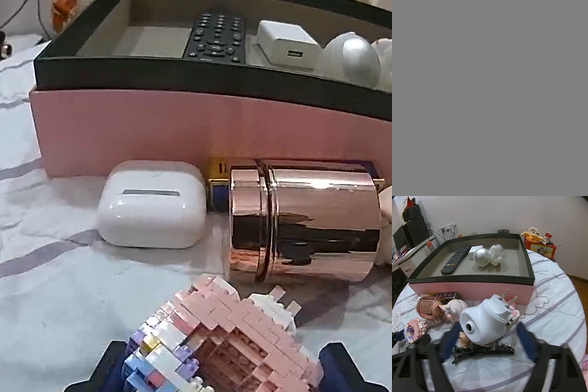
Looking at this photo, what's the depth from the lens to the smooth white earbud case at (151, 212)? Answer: Around 13.8 centimeters.
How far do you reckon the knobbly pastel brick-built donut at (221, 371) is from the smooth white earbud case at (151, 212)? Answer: Around 6.2 centimeters.
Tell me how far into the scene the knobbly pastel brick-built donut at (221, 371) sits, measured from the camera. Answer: Around 10.4 centimeters.
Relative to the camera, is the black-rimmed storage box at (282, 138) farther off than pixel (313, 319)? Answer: Yes.
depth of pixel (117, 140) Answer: Around 16.2 centimeters.
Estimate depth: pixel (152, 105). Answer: Around 15.1 centimeters.
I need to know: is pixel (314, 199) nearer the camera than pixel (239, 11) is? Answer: Yes.
